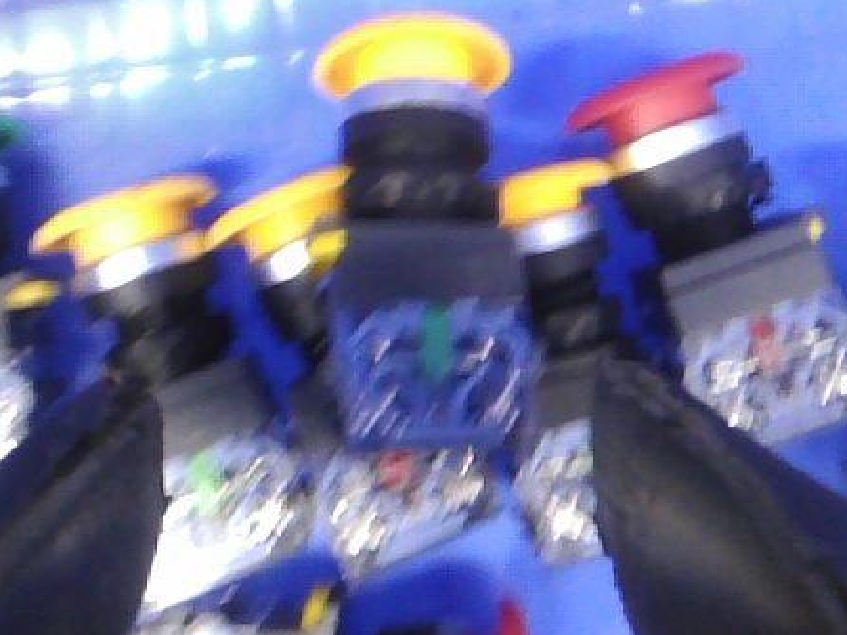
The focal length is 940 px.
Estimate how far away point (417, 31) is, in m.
0.172
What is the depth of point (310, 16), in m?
0.224
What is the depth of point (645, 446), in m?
0.098
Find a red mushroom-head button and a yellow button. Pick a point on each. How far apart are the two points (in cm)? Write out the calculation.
Red mushroom-head button: at (664, 96), depth ≈ 19.0 cm
Yellow button: at (542, 192), depth ≈ 18.5 cm
Offset across the image ≈ 3.2 cm
Depth offset = 19.0 - 18.5 = 0.5 cm
Straight-line distance = sqrt(offset across the image^2 + depth offset^2) = sqrt(3.2^2 + 0.5^2) = 3.2 cm
